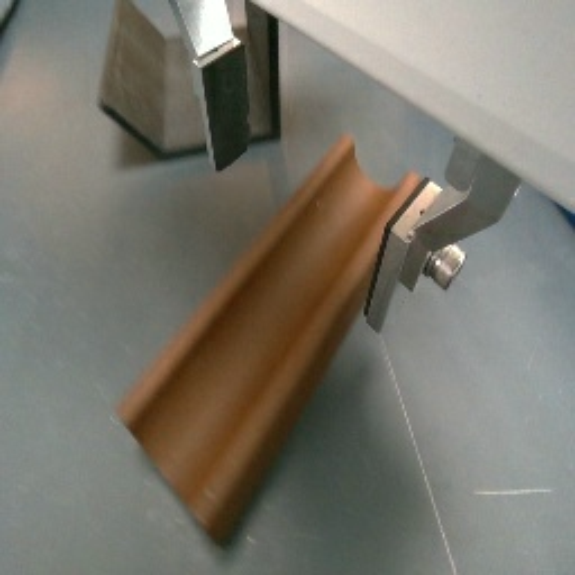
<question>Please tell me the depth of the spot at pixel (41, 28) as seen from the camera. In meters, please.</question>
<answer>Roughly 0.323 meters from the viewpoint.</answer>
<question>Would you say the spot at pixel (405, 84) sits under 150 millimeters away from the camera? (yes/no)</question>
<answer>Yes</answer>
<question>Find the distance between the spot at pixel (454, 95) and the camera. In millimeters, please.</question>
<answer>Close to 66 millimeters.</answer>
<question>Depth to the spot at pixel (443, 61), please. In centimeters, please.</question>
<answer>It's roughly 6.5 centimeters from the lens.</answer>
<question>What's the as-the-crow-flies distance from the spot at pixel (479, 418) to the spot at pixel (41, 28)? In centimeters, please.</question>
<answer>Estimated: 41.8 centimeters.</answer>
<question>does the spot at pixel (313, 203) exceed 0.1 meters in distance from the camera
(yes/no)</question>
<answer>Yes</answer>
